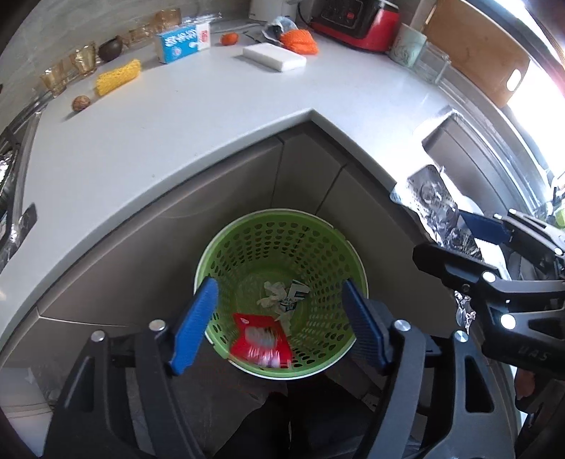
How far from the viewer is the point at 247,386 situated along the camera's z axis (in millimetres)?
786

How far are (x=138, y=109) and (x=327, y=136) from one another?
0.27 m

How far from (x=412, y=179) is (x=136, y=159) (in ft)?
0.84

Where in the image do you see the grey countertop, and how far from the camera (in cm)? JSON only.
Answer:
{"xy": [175, 114], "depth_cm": 22.0}

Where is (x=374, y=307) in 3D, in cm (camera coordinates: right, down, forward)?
(4.1, 3.5, 8.8)

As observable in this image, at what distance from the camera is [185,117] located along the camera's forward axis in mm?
219

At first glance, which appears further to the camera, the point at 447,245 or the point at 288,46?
the point at 288,46

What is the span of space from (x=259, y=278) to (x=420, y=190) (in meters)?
0.47

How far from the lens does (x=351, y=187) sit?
0.30 m

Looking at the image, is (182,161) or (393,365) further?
(182,161)

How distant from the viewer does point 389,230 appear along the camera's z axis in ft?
0.93

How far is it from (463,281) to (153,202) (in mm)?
270

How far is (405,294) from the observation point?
12.34 inches

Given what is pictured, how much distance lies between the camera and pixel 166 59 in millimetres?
274

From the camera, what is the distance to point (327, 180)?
33.4cm

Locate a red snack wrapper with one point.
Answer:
(260, 341)

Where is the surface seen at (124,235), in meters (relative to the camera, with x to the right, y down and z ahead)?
(-0.181, 0.006, 0.204)

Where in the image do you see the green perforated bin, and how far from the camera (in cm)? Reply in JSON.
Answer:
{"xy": [247, 246], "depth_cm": 42.7}

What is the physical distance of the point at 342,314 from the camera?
1.195ft

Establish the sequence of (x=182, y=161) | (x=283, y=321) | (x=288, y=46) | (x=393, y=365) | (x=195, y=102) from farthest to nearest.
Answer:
(x=283, y=321), (x=288, y=46), (x=195, y=102), (x=182, y=161), (x=393, y=365)
